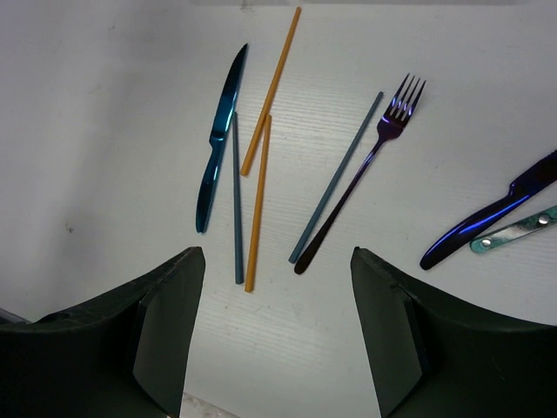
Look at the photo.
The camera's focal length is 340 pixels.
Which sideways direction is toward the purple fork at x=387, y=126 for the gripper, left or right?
Right

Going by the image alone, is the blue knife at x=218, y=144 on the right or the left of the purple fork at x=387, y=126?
Left

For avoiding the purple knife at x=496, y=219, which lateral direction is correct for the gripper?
Left

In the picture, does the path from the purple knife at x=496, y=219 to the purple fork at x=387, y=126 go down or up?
Up

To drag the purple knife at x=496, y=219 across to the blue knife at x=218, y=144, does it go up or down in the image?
Up

